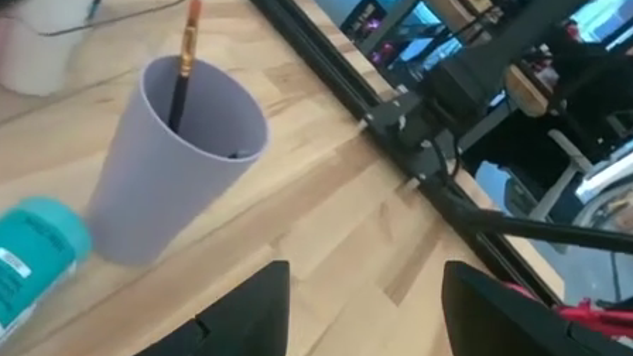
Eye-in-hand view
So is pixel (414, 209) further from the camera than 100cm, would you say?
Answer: No.
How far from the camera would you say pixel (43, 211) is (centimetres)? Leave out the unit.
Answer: 24.9
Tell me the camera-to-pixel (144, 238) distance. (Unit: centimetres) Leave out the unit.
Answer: 28.7
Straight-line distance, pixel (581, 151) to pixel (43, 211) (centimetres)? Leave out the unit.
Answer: 194.8
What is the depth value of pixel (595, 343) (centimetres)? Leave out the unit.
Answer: 6.5
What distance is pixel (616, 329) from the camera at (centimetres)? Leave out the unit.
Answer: 49.4
